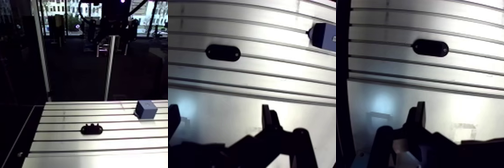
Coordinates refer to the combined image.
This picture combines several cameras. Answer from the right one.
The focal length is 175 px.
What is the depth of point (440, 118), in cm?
57.2
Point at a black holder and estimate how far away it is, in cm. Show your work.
Location: (431, 47)
Opposite edges: (410, 45), (449, 50)
Size in the image = sqrt((449 - 410)^2 + (50 - 45)^2) = 39 px
Physical size ≈ 11.2 cm
Distance = focal length * physical size / size in the image = 175 * 11.2 / 39 = 50.3 cm
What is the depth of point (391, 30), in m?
0.482
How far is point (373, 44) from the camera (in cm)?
49.5
